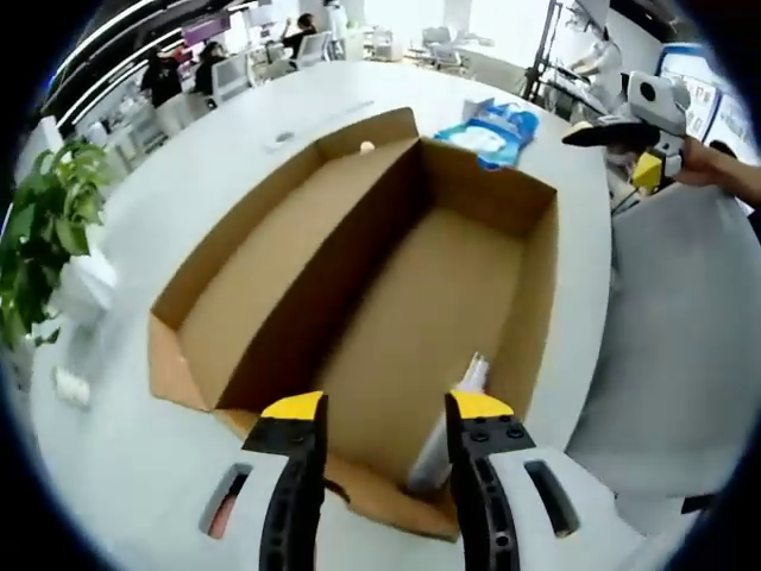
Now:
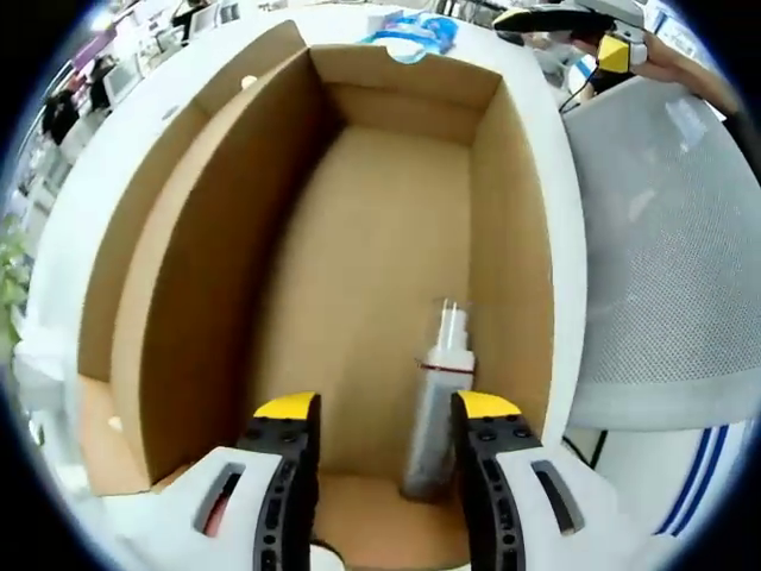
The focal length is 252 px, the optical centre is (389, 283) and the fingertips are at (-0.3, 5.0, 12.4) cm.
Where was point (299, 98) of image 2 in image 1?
[406, 177]
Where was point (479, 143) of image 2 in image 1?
[532, 240]
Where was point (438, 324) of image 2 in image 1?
[466, 368]
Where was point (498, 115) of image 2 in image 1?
[547, 222]
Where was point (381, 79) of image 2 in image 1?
[468, 176]
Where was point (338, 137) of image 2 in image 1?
[429, 214]
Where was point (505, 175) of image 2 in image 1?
[542, 272]
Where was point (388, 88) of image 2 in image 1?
[472, 184]
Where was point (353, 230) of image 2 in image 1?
[426, 289]
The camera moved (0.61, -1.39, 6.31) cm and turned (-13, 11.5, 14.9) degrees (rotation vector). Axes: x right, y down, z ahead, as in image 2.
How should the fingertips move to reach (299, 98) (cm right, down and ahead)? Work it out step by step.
Same point in image 1: (406, 177)
Lens distortion: too large to triangulate
Depth by eye ~ 13.9 cm
Right of the camera ~ -6.6 cm
Down from the camera ~ -13.6 cm
Offset = (right, down, depth) - fingertips = (-6.6, -13.6, 13.9) - (-0.3, 5.0, 12.4) = (-6.3, -18.6, 1.5) cm
Would the fingertips close on that exact spot? no
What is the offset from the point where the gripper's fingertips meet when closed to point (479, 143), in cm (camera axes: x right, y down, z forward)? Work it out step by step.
Same point in image 1: (532, 240)
Lens distortion: too large to triangulate
Depth by eye ~ 18.0 cm
Right of the camera ~ 7.7 cm
Down from the camera ~ -11.9 cm
Offset = (right, down, depth) - fingertips = (7.7, -11.9, 18.0) - (-0.3, 5.0, 12.4) = (8.0, -16.9, 5.6) cm
Would the fingertips close on that exact spot? no
